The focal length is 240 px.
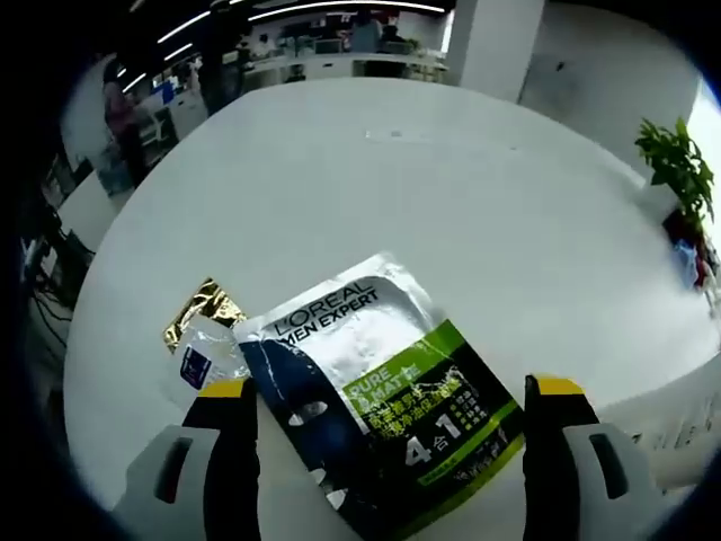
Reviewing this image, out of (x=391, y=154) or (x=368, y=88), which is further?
(x=368, y=88)

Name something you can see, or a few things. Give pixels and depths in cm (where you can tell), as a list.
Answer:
- gold sachet [203, 310]: 13.1 cm
- white round table [451, 192]: 21.8 cm
- small clear packet [208, 363]

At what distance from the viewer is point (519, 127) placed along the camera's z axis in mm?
420

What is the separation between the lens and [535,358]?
0.130 meters

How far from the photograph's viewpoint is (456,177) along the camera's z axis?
23.5cm

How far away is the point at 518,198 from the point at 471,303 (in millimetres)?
162

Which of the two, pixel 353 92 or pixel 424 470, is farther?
pixel 353 92

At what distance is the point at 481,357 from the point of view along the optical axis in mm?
131

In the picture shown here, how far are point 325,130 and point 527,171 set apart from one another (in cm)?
30.0

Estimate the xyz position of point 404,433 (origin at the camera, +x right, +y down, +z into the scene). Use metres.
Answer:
(0.011, 0.080, 0.103)

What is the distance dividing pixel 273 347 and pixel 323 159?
0.209m

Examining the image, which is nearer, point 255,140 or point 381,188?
point 381,188

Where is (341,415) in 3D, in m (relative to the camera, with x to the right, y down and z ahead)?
(-0.021, 0.071, 0.107)

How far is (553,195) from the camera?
0.249 metres

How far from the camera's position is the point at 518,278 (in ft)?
0.543

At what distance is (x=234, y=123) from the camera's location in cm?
33.9

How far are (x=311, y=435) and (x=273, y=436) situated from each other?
0.023 metres

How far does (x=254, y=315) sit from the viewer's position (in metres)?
0.136
